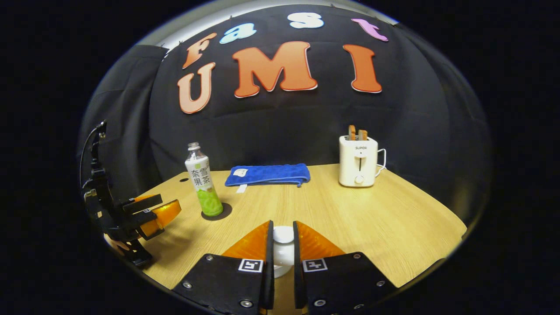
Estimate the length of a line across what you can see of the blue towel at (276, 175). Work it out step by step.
Physical size ≈ 33.8 cm
Edge pixels: (227, 178), (309, 174)
Size in pixels = √((309 - 227)² + (178 - 174)²) = 82 px
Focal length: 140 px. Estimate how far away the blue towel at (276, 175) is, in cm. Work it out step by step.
Distance = focal length × physical size / size in pixels = 140 × 33.8 / 82 = 57.7 cm
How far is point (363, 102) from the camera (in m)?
0.52
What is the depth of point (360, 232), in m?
0.21
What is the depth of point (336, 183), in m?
0.46
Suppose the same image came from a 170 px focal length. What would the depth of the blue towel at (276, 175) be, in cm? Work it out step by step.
Distance = focal length × physical size / size in pixels = 170 × 33.8 / 82 = 70.1 cm
